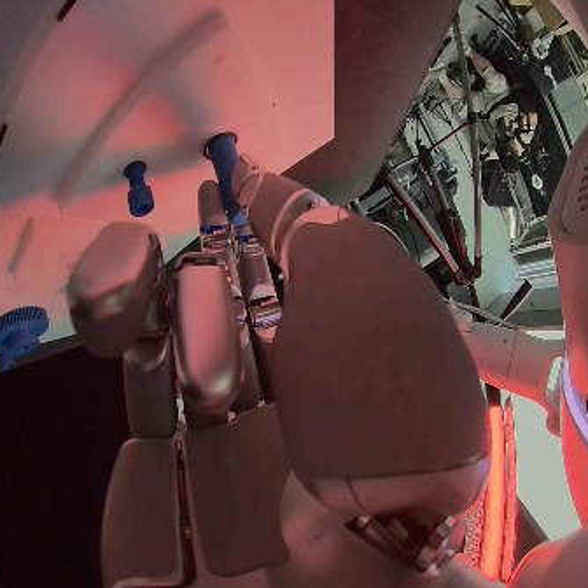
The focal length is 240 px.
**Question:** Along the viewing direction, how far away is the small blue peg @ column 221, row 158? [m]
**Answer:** around 0.116 metres

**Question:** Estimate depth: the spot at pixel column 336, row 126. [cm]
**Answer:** around 20.1 centimetres

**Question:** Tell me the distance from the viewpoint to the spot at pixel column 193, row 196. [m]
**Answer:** around 0.162 metres

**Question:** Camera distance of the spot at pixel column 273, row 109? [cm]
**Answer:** around 13.0 centimetres

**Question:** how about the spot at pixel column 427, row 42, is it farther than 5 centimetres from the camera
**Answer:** yep

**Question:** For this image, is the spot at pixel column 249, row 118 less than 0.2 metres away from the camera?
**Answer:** yep

